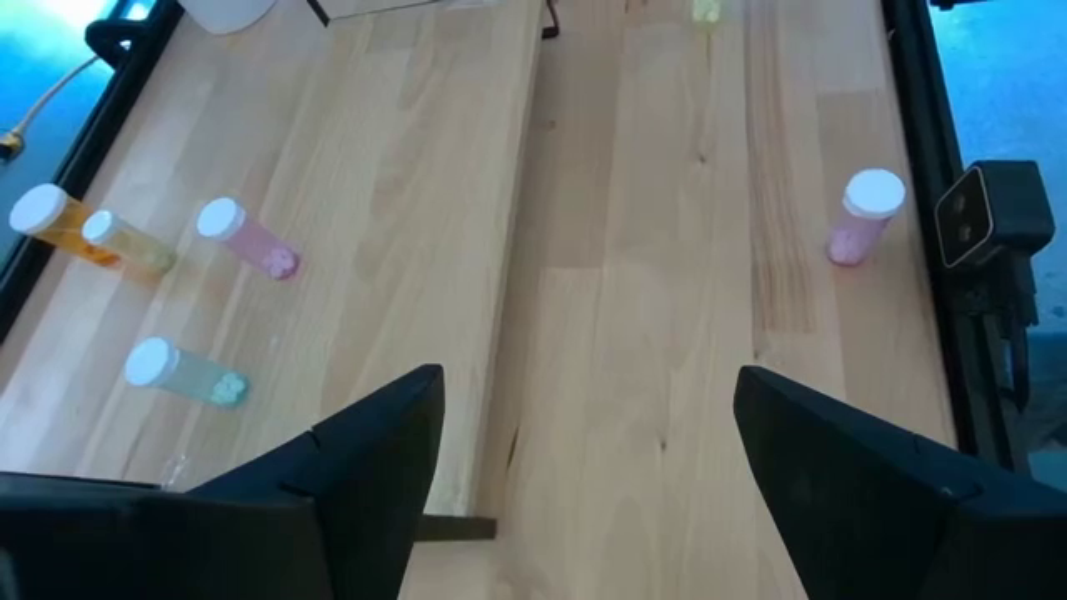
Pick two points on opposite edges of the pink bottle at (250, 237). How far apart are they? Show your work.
Actual span ≈ 6.6 cm
Opposite edges: (203, 209), (298, 266)
Span in pixels = sqrt((298 - 203)^2 + (266 - 209)^2) = 111 px
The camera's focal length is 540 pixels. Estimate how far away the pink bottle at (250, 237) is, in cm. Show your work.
Depth = focal length * actual span / span in pixels = 540 * 6.6 / 111 = 32.1 cm
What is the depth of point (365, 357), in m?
0.323
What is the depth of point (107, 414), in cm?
41.1
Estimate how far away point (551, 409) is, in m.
0.329
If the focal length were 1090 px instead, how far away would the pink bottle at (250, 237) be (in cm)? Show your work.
Depth = focal length * actual span / span in pixels = 1090 * 6.6 / 111 = 64.8 cm
